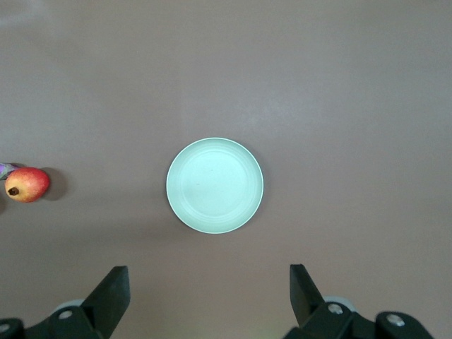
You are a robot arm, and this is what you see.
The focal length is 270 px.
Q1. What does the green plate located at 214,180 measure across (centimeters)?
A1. 22.4 cm

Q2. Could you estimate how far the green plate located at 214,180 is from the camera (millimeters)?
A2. 651 mm

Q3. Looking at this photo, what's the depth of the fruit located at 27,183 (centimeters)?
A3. 58.9 cm

